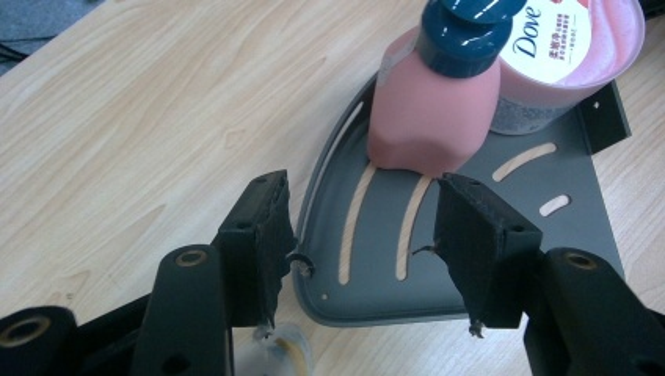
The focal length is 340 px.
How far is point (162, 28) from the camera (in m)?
0.304
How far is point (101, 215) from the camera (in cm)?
26.3
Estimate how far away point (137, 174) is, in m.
0.270
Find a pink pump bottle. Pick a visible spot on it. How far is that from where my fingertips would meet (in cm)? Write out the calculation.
Where the fingertips would meet: pixel (361, 210), depth ≈ 11.4 cm
Pink pump bottle: pixel (436, 80), depth ≈ 15.7 cm
Ahead = object depth - fingertip depth = 15.7 - 11.4 = 4.3 cm
Right of the fingertips ≈ 3.9 cm
Down from the fingertips ≈ -5.7 cm
Distance = √(ahead² + right² + down²) = √(4.3² + 3.9² + (-5.7)²) = 8.1 cm
